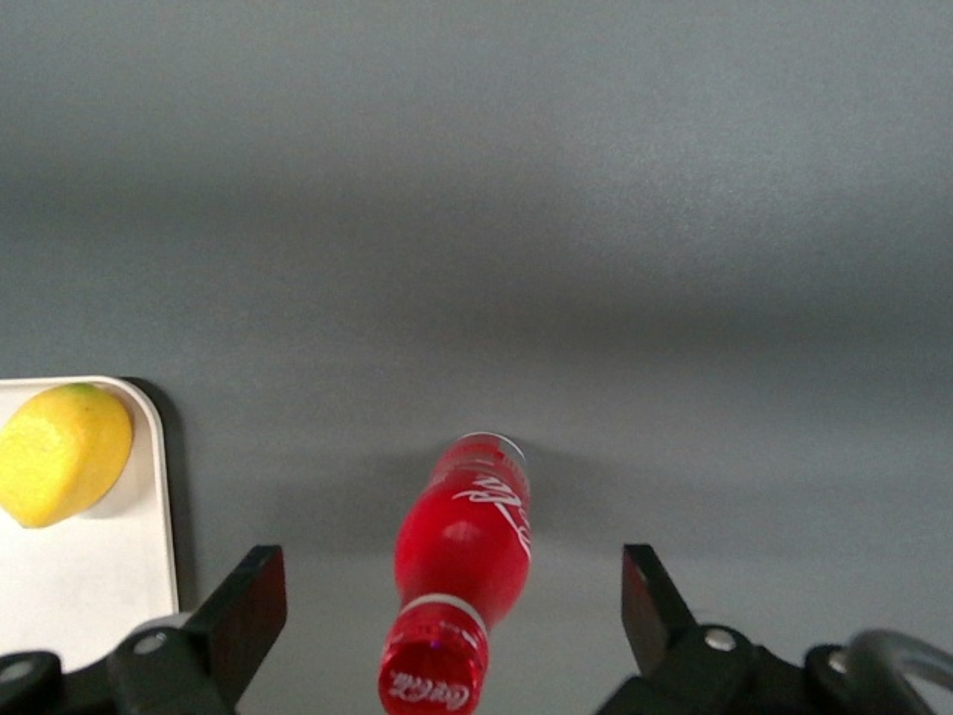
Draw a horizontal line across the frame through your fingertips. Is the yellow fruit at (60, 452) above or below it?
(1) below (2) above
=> (2) above
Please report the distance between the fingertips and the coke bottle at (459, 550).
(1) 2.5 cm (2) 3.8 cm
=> (1) 2.5 cm
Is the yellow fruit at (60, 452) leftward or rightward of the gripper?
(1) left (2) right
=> (1) left
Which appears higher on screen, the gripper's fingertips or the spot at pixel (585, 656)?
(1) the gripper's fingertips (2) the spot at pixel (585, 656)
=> (1) the gripper's fingertips
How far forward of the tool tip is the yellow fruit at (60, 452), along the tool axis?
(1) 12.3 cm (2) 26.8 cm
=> (1) 12.3 cm
